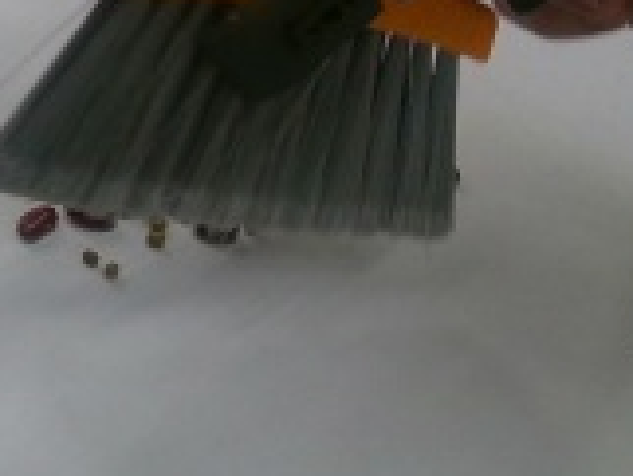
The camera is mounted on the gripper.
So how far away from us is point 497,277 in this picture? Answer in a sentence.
The camera is separated from point 497,277 by 0.308 m.
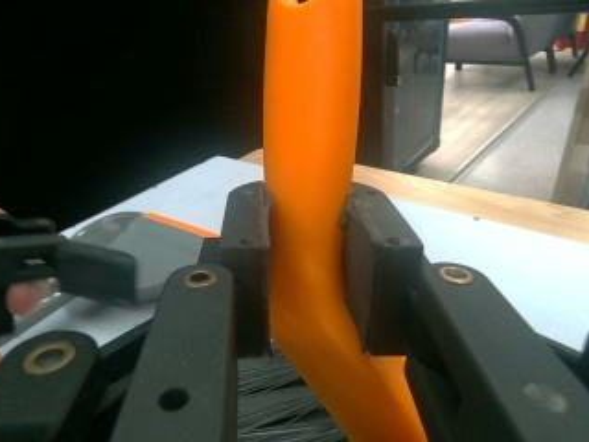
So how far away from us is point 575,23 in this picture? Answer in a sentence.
The camera is separated from point 575,23 by 3.131 m.
